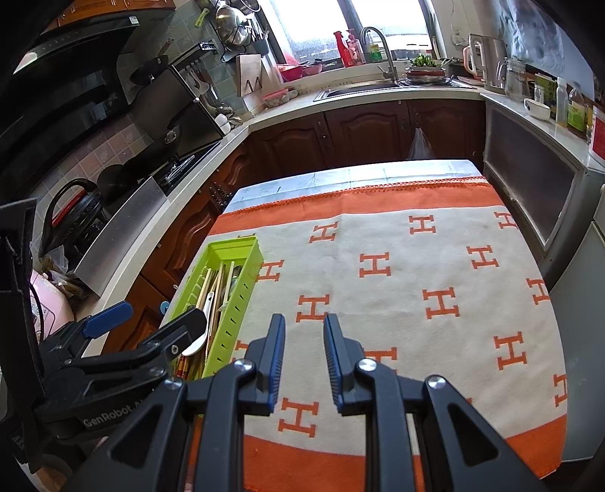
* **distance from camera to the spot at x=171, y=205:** 0.53 meters
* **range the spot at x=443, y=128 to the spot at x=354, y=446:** 1.09 meters
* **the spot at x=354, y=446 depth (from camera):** 0.18 meters
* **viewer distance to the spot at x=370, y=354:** 0.25 meters
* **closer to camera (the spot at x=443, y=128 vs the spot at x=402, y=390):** The spot at x=402, y=390
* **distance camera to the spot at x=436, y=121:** 0.73 meters
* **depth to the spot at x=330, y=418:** 0.21 meters
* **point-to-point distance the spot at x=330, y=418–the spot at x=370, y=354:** 0.09 meters
